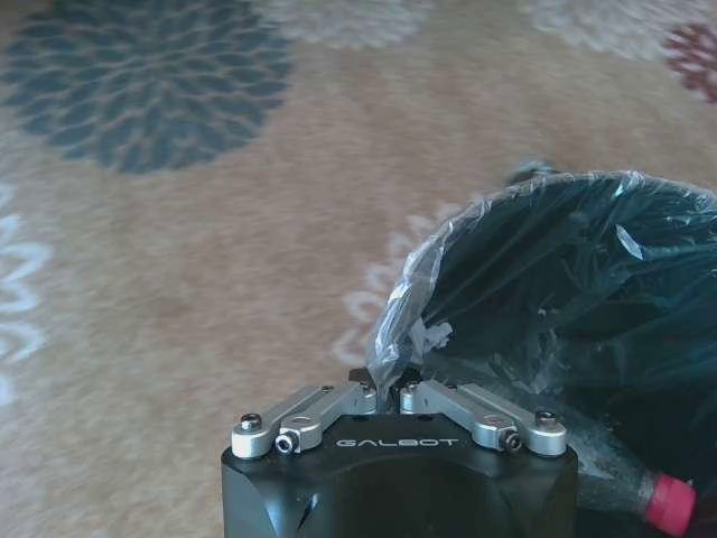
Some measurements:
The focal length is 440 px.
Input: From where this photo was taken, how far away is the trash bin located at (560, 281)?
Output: 24.4 centimetres
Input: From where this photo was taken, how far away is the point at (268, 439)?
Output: 12.2 centimetres
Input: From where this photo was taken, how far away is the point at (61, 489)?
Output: 39.8 centimetres
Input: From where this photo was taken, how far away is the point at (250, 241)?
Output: 51.9 centimetres
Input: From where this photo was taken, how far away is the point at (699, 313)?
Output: 23.3 centimetres
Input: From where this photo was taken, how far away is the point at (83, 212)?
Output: 50.6 centimetres
